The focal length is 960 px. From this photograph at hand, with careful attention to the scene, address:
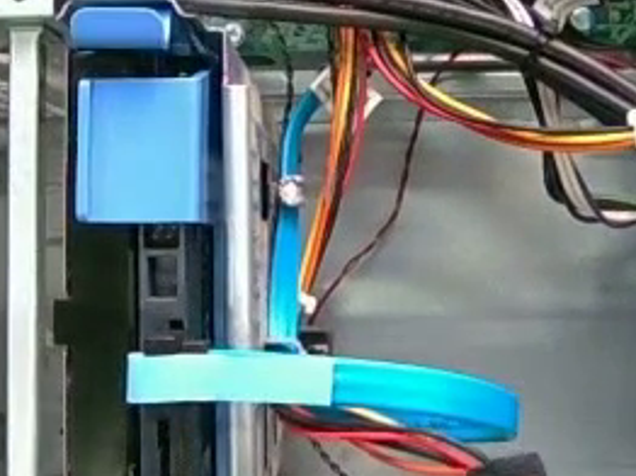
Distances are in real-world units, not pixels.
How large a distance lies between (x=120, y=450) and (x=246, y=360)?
31 mm

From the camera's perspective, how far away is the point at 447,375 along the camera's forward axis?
0.556 feet

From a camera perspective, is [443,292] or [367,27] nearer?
[367,27]

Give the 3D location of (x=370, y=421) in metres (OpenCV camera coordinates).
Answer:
(0.012, 0.040, 0.216)

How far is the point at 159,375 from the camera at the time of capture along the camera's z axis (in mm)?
164

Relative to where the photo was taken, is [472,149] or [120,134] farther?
[472,149]

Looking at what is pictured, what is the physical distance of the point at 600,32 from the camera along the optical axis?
0.310 metres

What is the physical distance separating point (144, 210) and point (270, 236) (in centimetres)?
8.5

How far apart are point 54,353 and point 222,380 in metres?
0.036

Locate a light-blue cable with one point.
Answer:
(324, 387)

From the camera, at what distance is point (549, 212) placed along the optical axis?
1.072 feet

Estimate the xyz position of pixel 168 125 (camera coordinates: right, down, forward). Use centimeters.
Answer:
(-2.7, -2.0, 17.3)

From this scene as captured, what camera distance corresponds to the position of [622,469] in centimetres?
32.3

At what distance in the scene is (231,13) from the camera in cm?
24.2

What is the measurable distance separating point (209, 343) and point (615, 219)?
0.150 meters

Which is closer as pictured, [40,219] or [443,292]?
[40,219]

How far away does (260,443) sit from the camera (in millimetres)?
207

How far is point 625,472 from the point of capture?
323mm
